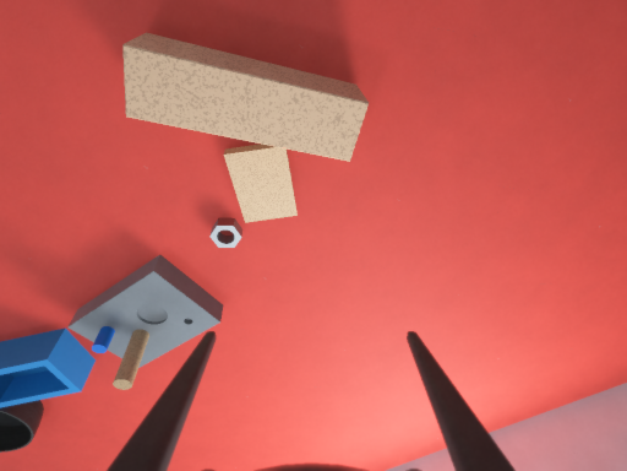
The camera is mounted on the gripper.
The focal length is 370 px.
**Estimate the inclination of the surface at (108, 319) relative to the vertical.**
approx. 90°

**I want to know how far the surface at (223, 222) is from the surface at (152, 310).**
approx. 13.0 cm

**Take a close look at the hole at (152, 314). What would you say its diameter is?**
approx. 3.1 cm

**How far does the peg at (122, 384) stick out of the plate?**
approx. 5.9 cm

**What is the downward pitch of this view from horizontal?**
approx. 54°

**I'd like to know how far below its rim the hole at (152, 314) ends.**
approx. 0.3 cm

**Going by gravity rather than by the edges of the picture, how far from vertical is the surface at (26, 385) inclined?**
approx. 0°

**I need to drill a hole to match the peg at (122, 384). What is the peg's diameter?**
approx. 1.7 cm

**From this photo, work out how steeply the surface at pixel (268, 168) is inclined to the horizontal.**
approx. 9°

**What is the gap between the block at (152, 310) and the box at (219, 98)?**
approx. 15.5 cm

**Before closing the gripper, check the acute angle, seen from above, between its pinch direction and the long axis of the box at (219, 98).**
approx. 14°

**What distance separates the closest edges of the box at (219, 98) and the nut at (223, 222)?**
approx. 9.8 cm

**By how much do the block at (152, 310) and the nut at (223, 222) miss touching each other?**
approx. 5.9 cm

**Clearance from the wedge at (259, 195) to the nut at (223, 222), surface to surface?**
approx. 0.6 cm

